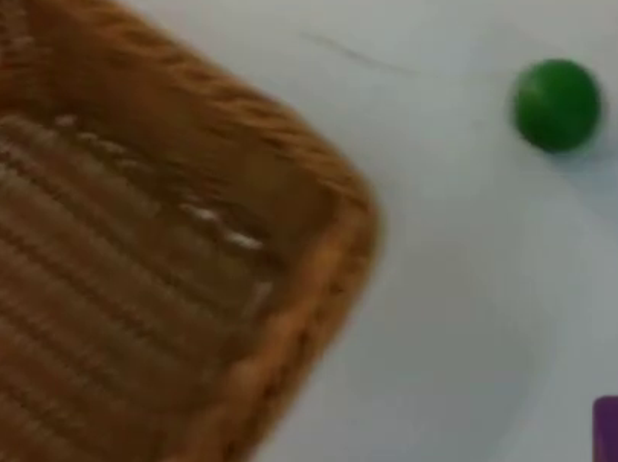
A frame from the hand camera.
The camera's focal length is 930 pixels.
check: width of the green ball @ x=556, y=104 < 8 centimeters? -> yes
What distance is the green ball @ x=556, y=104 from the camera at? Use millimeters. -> 443
